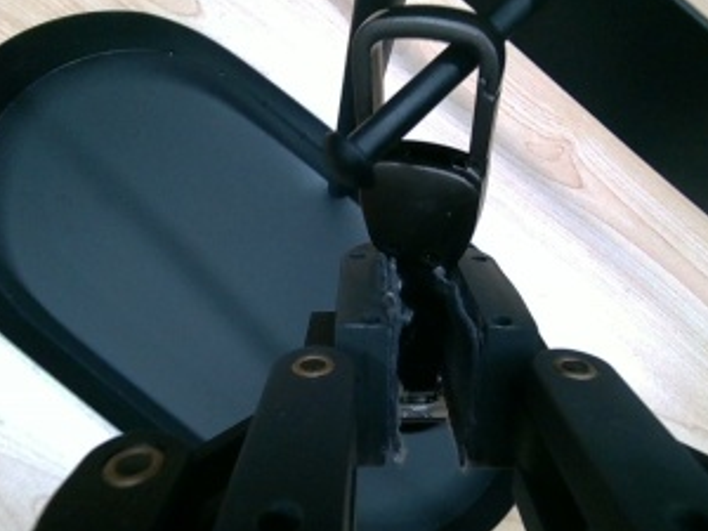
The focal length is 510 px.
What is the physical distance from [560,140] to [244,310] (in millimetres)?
189

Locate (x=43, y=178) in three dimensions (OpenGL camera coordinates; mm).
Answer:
(-146, 41, -245)

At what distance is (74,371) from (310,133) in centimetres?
15.5

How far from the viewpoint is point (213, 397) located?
23.9 centimetres

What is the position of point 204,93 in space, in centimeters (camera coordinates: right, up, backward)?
(-7.3, 8.5, -25.5)

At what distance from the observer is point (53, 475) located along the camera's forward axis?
0.755 ft

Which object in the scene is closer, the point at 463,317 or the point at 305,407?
the point at 305,407

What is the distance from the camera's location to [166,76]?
254 mm

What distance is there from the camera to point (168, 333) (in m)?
0.241

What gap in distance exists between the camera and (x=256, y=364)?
0.243m

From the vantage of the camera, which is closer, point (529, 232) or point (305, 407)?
point (305, 407)

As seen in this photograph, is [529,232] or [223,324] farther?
[529,232]

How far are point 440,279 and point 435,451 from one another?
17.2 centimetres

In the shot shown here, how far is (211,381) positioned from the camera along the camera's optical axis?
0.240 metres

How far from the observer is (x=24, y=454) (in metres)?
0.230

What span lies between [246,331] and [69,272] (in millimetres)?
86

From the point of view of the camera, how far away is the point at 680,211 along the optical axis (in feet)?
0.903
